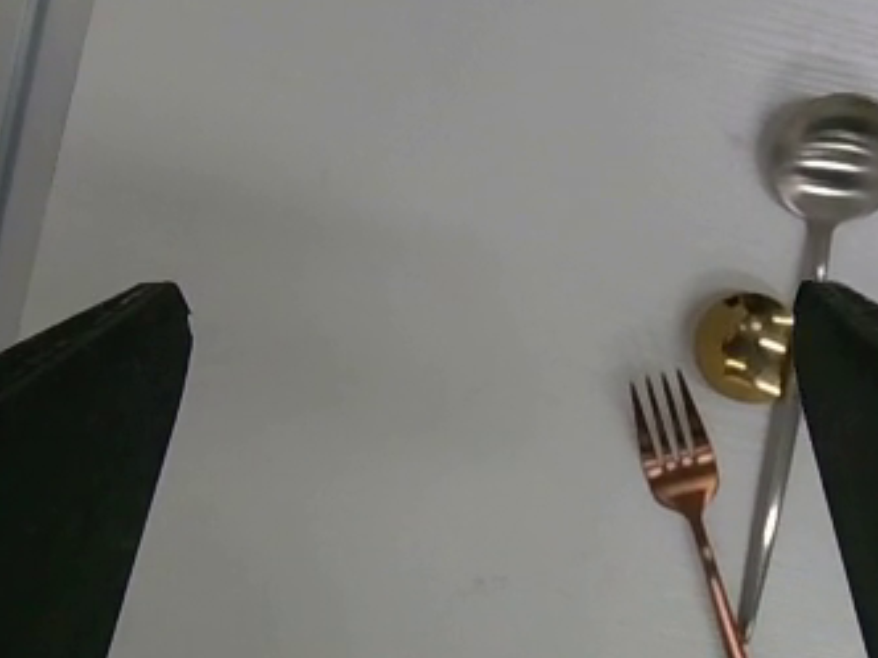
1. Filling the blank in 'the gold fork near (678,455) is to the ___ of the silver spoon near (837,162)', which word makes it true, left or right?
left
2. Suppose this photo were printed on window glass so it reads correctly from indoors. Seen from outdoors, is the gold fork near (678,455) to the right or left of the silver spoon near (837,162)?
right
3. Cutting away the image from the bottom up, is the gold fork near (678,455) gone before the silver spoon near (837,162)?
yes
